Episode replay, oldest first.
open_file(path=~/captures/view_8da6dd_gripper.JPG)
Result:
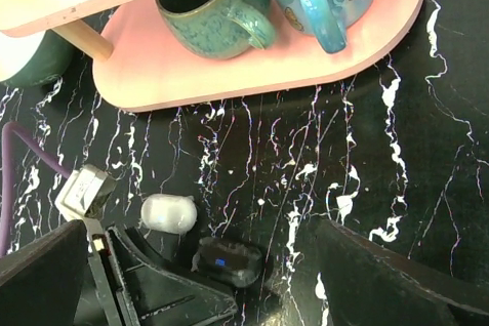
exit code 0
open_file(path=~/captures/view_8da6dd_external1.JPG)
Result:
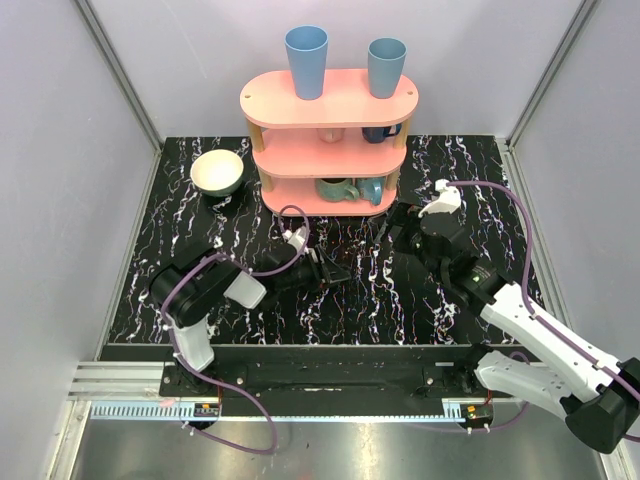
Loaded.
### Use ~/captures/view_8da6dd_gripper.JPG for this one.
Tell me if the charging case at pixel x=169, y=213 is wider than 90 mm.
No.

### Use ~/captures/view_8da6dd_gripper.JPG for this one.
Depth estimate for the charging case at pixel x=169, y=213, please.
423 mm.

